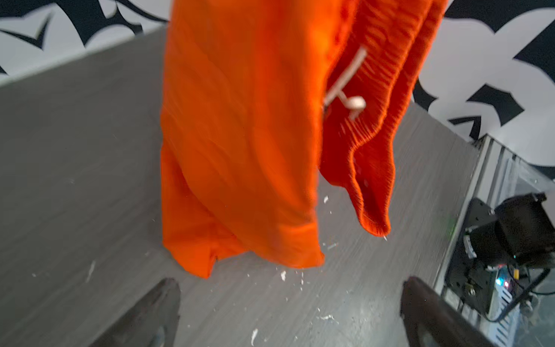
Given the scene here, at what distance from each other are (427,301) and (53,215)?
1.439ft

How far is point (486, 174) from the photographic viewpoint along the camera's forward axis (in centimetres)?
55.8

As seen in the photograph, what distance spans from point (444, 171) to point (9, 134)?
0.778 m

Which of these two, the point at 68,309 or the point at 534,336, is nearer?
the point at 68,309

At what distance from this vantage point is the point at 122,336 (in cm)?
7.1

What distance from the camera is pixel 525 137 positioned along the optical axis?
57.4 cm

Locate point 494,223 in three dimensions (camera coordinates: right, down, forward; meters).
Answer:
(0.350, 0.074, 0.399)

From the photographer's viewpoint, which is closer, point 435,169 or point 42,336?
point 42,336

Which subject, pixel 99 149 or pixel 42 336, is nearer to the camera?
pixel 42 336

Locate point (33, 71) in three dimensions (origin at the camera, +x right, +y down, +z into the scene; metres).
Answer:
(-0.438, -0.174, 0.458)

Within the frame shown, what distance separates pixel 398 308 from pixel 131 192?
42.8 cm

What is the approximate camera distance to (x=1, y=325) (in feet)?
0.975

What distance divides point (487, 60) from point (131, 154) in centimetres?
74.3

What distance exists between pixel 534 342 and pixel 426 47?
0.533 metres

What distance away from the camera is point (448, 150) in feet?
1.870

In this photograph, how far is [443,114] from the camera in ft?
2.153

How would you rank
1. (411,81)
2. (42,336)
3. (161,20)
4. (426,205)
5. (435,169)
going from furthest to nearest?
(161,20) → (435,169) → (426,205) → (42,336) → (411,81)

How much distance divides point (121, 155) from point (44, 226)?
123 mm

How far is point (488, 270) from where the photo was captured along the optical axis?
1.411ft

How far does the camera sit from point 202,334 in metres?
0.327

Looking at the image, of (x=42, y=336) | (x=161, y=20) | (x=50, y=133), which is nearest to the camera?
(x=42, y=336)

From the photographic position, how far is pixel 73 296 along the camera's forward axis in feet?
1.047

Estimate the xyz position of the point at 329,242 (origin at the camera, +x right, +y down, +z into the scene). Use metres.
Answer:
(0.085, 0.101, 0.412)
